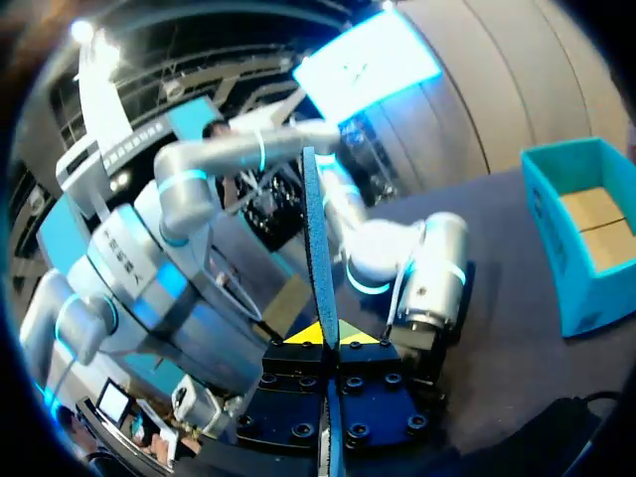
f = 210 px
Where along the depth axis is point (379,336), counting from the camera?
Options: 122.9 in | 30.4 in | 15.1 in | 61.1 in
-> 15.1 in
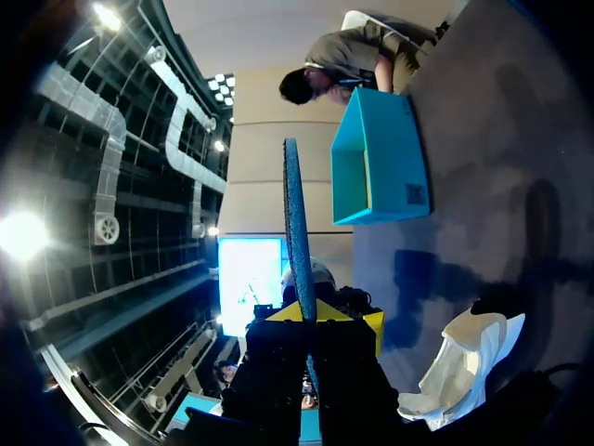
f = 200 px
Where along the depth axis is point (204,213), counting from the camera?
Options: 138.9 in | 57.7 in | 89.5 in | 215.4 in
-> 215.4 in
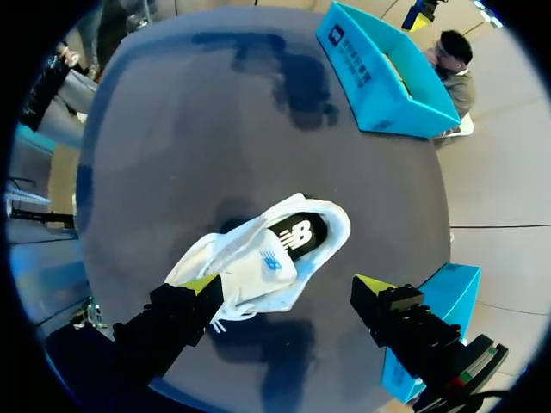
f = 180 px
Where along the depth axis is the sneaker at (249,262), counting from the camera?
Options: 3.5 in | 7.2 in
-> 7.2 in
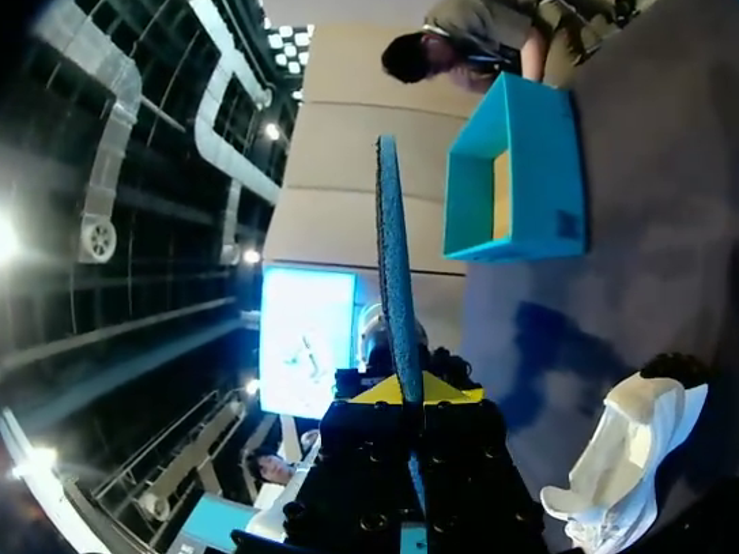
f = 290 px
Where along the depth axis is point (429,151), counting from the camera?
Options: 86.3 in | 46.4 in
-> 86.3 in
